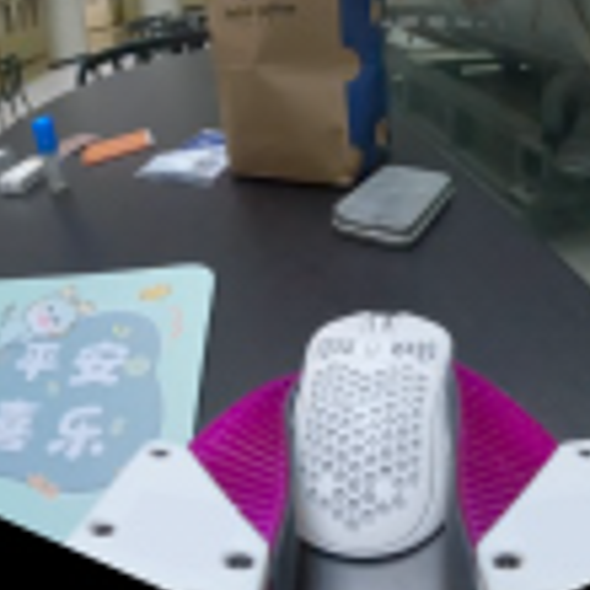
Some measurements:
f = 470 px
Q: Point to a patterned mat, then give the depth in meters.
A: (40, 378), 0.25 metres
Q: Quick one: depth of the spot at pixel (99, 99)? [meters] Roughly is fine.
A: The camera depth at the spot at pixel (99, 99) is 0.87 metres.
